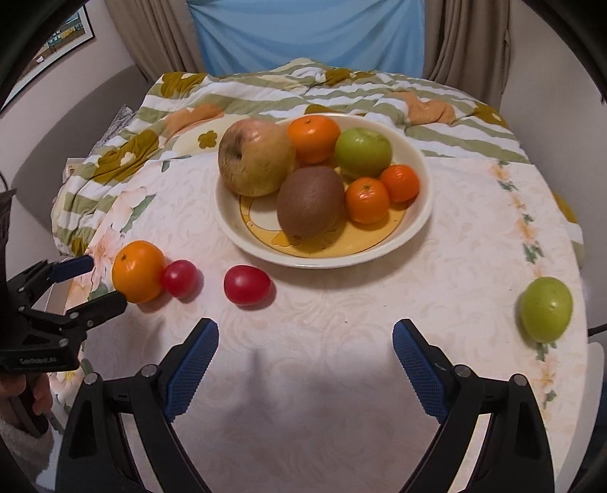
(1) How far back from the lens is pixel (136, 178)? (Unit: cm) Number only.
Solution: 29.6
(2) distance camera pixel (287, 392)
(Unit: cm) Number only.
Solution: 13.9
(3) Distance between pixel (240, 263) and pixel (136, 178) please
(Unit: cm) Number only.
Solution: 28.4
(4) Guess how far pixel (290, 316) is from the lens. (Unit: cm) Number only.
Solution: 16.5
